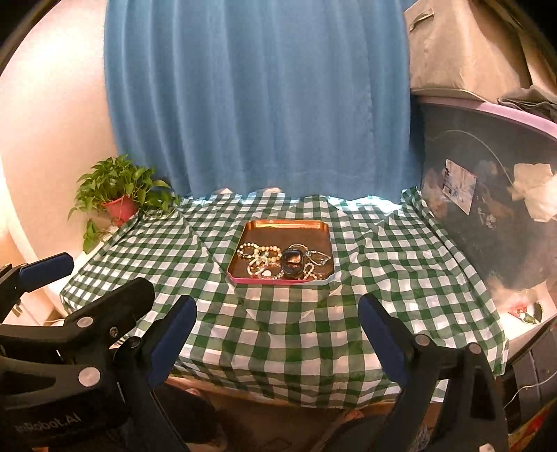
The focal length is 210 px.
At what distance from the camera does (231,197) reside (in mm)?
879

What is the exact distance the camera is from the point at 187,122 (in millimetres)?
670

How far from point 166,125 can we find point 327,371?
0.927m

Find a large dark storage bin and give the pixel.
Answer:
[487,208]

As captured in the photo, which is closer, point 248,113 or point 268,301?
point 268,301

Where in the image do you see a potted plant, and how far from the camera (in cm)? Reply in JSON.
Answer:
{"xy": [119, 193], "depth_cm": 67.5}

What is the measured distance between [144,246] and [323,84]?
31.18 inches

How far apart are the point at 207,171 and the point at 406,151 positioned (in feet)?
2.491

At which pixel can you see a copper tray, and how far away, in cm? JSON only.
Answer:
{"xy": [285, 226], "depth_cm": 66.4}

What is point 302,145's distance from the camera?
2.217 feet

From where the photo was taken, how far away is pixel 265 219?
2.323ft

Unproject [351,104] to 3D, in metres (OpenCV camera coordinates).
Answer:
(0.234, -0.418, 0.556)

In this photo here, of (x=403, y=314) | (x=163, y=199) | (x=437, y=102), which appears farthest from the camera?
(x=163, y=199)

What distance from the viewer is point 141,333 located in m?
0.354

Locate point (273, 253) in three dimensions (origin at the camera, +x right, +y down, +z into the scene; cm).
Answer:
(-1.2, 4.5, 55.6)

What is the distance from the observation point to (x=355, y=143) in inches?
24.72

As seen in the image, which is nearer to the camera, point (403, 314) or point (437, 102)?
point (403, 314)

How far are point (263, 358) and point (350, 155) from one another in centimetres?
64.6

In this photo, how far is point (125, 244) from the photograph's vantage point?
0.644 meters

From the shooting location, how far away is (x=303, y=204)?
29.97 inches
